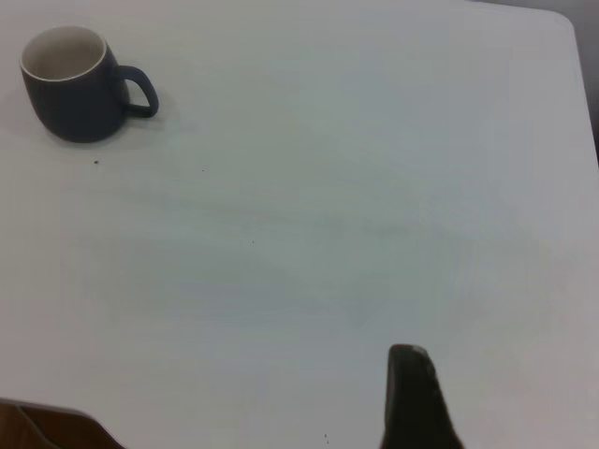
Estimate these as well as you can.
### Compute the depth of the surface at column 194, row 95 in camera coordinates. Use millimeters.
630 mm.

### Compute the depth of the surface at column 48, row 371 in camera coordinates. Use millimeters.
464 mm.

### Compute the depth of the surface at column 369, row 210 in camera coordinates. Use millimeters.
555 mm.

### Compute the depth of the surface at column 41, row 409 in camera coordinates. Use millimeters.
447 mm.

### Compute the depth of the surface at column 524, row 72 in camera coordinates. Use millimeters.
658 mm.

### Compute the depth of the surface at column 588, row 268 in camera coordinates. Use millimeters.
523 mm.

